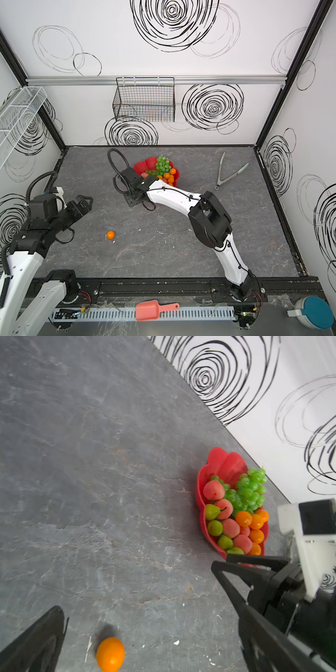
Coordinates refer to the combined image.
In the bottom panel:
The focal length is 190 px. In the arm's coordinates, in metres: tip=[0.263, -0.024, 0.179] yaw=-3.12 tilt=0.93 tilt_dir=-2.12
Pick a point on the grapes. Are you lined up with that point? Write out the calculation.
Grapes: pixel (249, 490)
Going straight down, the gripper lands at: (69, 582)
Error right in the picture ≈ 0.344 m
Error up in the picture ≈ 0.165 m
Picture right, in the arm's axes = (cos(yaw), sin(yaw)) = (cos(-3.12), sin(-3.12)) = (-1.000, -0.022)
Picture up, in the arm's axes = (-sin(yaw), cos(yaw)) = (0.022, -1.000)
Move = error right × picture right + error up × picture up = 0.344 × (-1.000, -0.022) + 0.165 × (0.022, -1.000) = (-0.340, -0.173) m
Goal = tip + move = (0.263, -0.024) + (-0.340, -0.173) = (-0.077, -0.197) m
Length of the move = √((-0.340)² + (-0.173)²) = 0.381 m
Lined up (within 0.02 m)? 0.381 ≥ 0.02, so no
